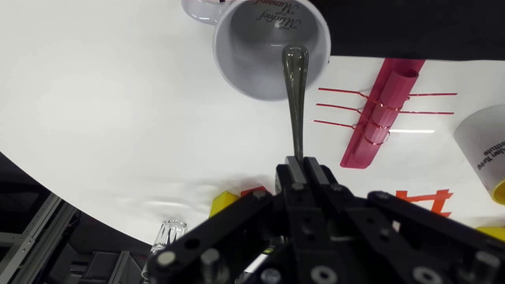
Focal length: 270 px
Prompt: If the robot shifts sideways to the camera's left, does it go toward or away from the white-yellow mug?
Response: Away from.

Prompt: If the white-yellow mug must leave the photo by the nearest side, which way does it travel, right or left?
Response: Right.

